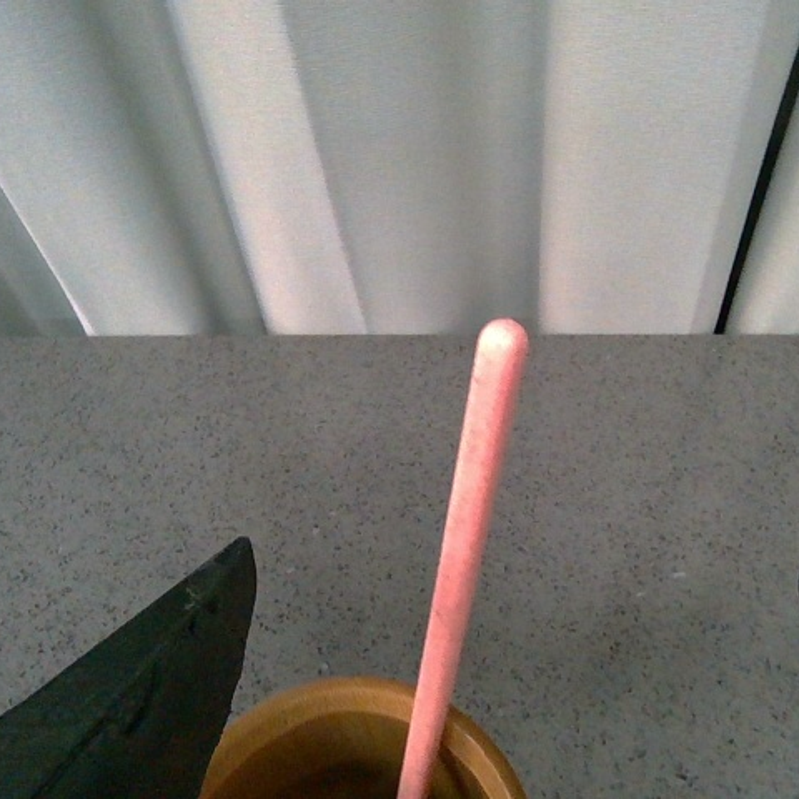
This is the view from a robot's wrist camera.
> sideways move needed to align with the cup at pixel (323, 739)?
Something like 3.9 cm to the left.
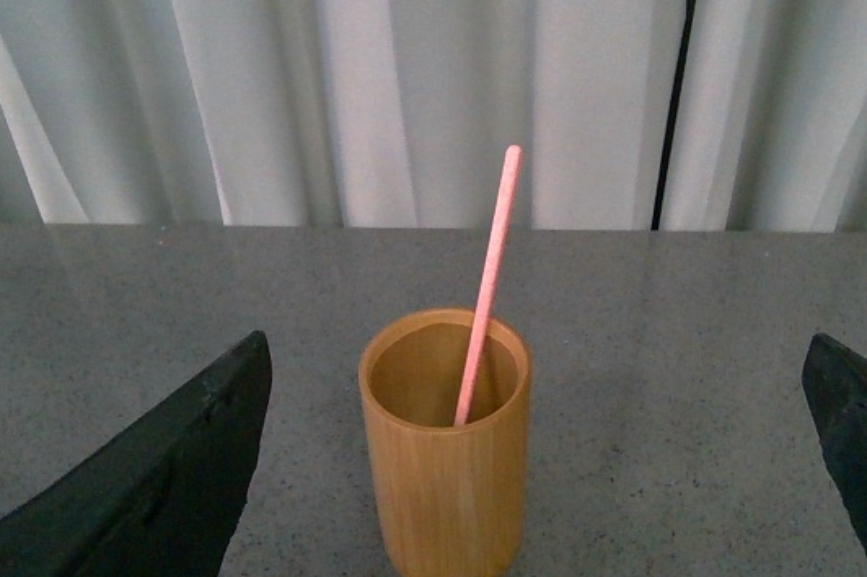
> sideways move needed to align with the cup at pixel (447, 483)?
Something like 1.9 cm to the left.
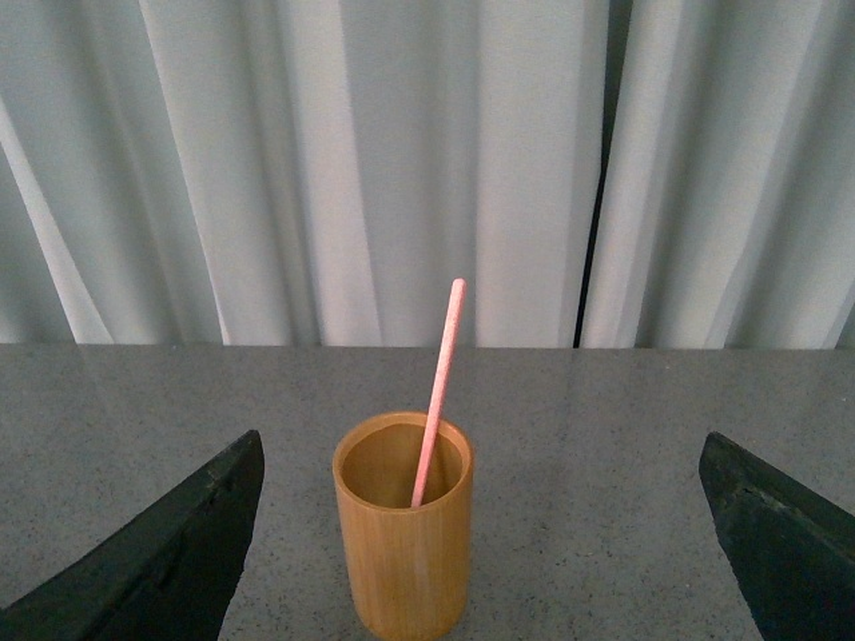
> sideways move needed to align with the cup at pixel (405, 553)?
Something like 2.1 cm to the left.
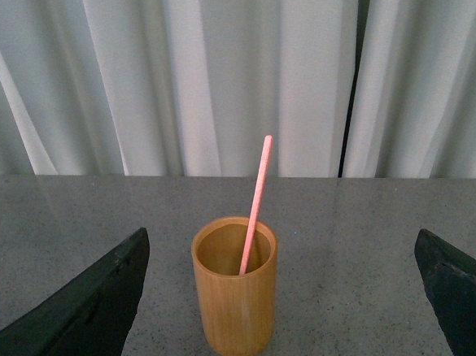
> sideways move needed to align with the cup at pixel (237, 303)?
Something like 1.9 cm to the left.
